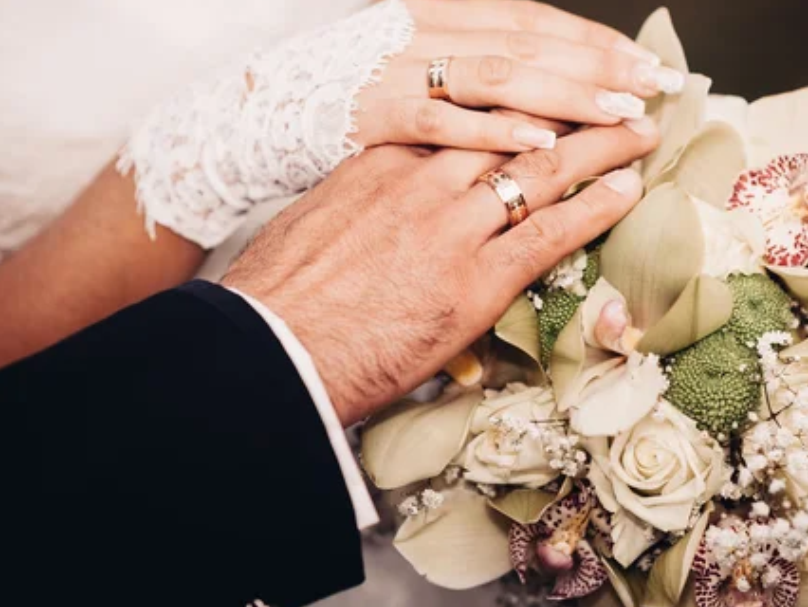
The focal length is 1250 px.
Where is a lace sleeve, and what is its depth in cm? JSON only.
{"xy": [262, 124], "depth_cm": 57.4}
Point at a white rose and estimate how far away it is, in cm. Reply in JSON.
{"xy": [659, 475], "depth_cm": 46.1}
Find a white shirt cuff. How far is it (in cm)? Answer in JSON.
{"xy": [323, 412], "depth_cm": 46.3}
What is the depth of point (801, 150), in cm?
52.0
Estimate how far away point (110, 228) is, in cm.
62.7
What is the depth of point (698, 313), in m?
0.465
